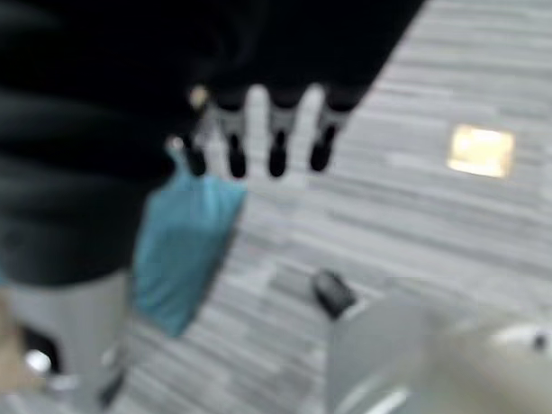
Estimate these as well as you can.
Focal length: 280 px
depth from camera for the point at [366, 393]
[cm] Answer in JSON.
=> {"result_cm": 19.6}
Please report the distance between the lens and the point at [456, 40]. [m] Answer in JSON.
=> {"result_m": 0.749}
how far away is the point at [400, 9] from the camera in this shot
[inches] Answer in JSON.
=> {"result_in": 2.7}
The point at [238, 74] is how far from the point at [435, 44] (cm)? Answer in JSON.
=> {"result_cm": 87.0}
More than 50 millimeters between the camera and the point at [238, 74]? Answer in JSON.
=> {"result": true}
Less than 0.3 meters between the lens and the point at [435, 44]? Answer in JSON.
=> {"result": false}
